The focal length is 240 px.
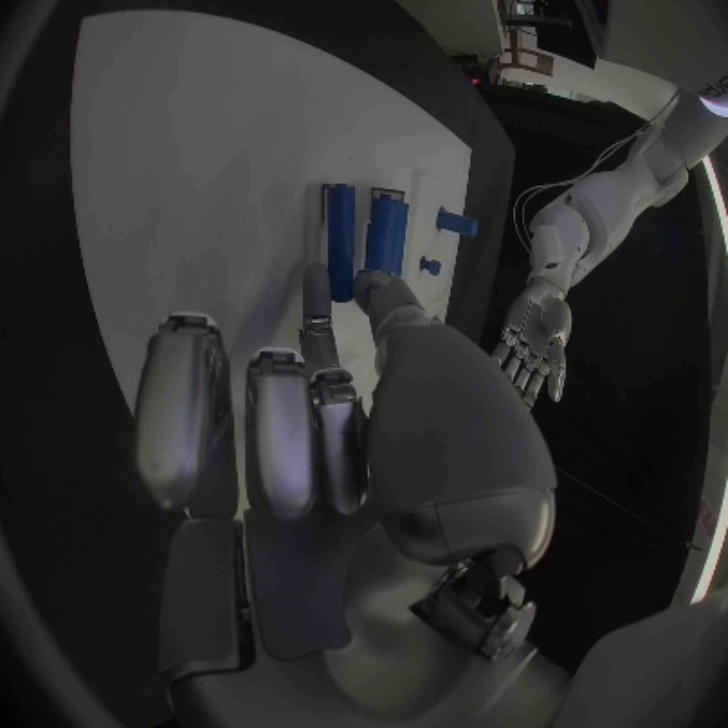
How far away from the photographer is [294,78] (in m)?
0.089

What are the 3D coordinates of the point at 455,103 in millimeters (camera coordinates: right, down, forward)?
(109, -246, 208)

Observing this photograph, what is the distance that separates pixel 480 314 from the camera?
62.3cm

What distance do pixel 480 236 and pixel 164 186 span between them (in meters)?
0.491

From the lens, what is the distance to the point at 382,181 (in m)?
0.165

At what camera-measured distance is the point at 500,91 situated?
95.0cm

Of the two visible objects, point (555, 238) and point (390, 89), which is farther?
point (555, 238)

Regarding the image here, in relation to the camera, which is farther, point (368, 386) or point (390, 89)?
point (368, 386)

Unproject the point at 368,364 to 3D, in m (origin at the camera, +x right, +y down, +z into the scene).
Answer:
(0.004, 0.001, 0.236)

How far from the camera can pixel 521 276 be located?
25.64 inches

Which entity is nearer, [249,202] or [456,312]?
[249,202]

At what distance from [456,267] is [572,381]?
590 mm

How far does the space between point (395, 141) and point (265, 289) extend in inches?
5.52

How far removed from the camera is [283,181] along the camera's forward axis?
0.363ft

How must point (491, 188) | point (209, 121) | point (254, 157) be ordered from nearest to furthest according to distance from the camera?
point (209, 121) < point (254, 157) < point (491, 188)

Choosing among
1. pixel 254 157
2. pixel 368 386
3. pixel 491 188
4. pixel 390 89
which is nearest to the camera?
pixel 254 157

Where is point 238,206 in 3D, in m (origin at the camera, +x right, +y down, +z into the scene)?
(-0.062, -0.060, 0.098)

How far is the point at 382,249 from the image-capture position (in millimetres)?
152

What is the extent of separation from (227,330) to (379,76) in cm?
17.5

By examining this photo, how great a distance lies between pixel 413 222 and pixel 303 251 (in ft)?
0.398

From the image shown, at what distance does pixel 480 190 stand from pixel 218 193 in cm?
41.6

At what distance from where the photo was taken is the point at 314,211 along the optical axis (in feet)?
0.434

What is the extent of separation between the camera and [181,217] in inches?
3.14
